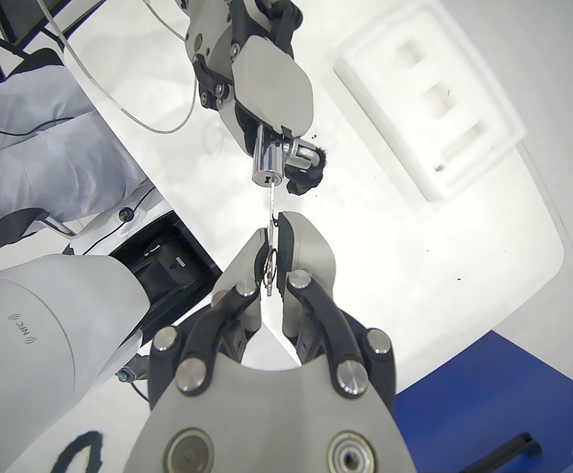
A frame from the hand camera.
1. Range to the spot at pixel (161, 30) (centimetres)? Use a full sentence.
The distance between the lens and the spot at pixel (161, 30) is 37.2 centimetres.
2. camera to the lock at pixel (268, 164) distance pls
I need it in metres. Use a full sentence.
The z-distance from the camera to the lock at pixel (268, 164) is 0.132 metres.
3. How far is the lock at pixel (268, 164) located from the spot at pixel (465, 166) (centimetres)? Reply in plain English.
Straight-line distance, the lock at pixel (268, 164) to the spot at pixel (465, 166): 40.9 centimetres.
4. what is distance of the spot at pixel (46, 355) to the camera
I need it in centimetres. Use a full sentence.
Seen from the camera, the spot at pixel (46, 355) lies at a depth of 22.8 centimetres.
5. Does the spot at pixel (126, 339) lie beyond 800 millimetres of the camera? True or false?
false
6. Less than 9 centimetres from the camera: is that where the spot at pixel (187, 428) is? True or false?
true
